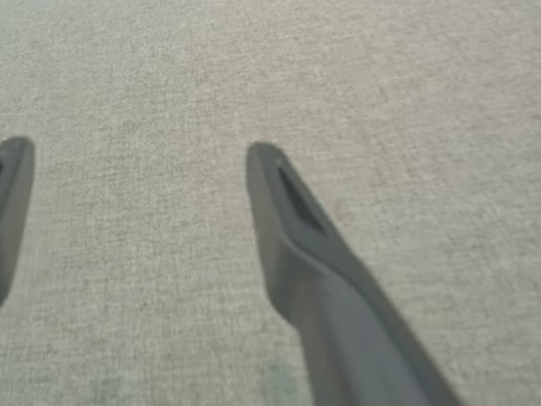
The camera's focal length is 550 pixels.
Estimate depth: point (485, 13). Measure in centimeters. Number only.
25.2
For this image, determine the depth of point (496, 81). Measure in centimeters. Number only.
22.2
point (530, 170) further than 8 cm from cam
Yes
Given point (16, 120) and point (366, 198), return the one farther from the camera.
point (16, 120)
